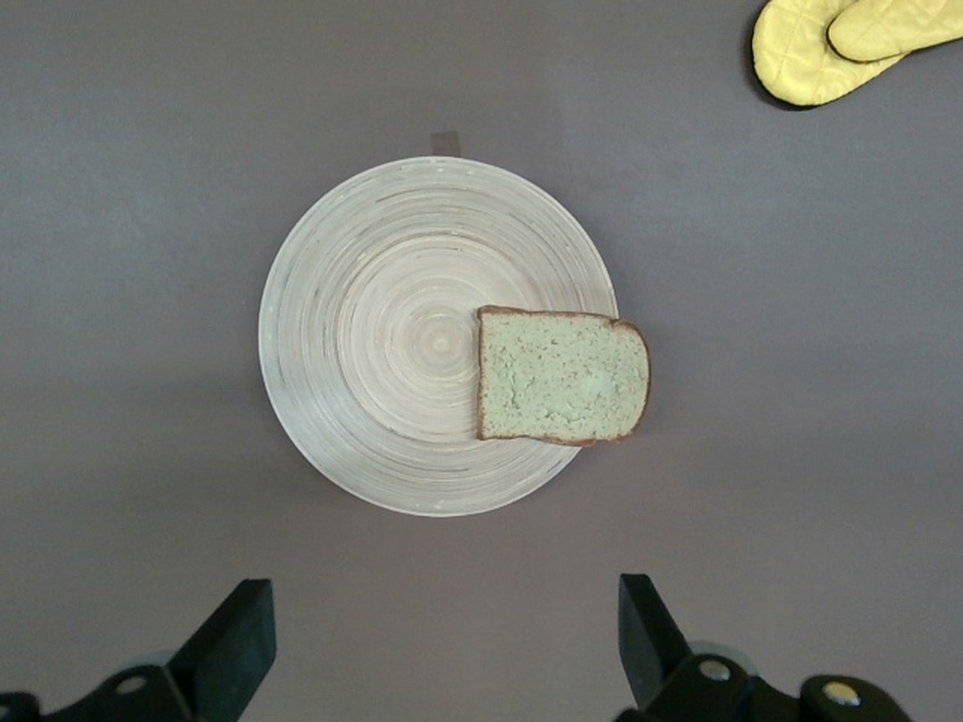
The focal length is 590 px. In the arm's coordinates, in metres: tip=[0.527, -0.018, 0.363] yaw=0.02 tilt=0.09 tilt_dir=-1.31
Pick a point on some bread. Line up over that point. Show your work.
Bread: at (563, 376)
Spot straight below the gripper: (465, 365)
Error right in the image ~ 0.081 m
Error up in the image ~ -0.005 m
Image right, in the arm's axes = (cos(yaw), sin(yaw)) = (cos(0.02), sin(0.02)) = (1.000, 0.020)
Image up, in the arm's axes = (-sin(yaw), cos(yaw)) = (-0.020, 1.000)
Move = error right * image right + error up * image up = 0.081 * (1.000, 0.020) + (-0.005) * (-0.020, 1.000) = (0.081, -0.003) m
Goal = tip + move = (0.527, -0.018) + (0.081, -0.003) = (0.608, -0.021) m
Distance to move = sqrt(0.081**2 + (-0.003)**2) = 0.081 m
Lined up before moving (within 0.02 m)? 0.081 >= 0.02, so no
